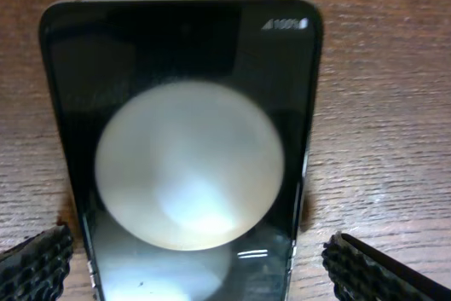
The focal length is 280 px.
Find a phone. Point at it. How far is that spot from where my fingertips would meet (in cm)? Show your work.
Where the fingertips would meet: at (202, 246), depth: about 9.5 cm
Phone: at (128, 45), depth: about 7.2 cm
Forward = object depth - fingertip depth = 7.2 - 9.5 = -2.3 cm
Right of the fingertips: about -1.9 cm
Down from the fingertips: about -6.0 cm
Straight-line distance = sqrt(forward^2 + right^2 + down^2) = sqrt((-2.3)^2 + (-1.9)^2 + (-6.0)^2) = 6.7 cm
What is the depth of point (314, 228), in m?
0.11
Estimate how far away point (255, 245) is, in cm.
9.9
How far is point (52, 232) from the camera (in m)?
0.09
